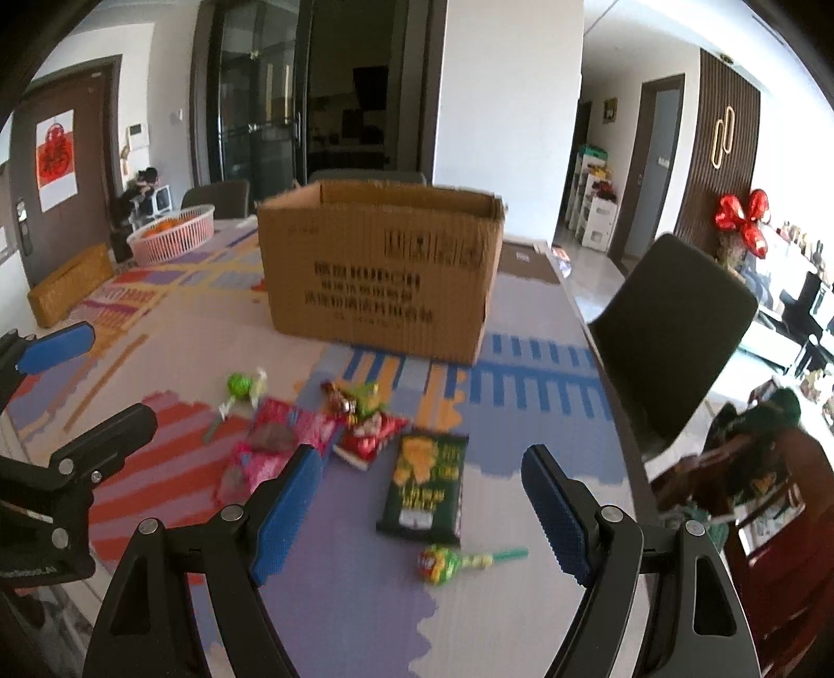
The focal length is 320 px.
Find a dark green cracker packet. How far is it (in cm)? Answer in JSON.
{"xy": [424, 493], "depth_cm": 19.9}
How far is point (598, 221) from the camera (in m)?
2.916
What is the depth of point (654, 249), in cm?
61.8
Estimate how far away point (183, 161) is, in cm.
136.0
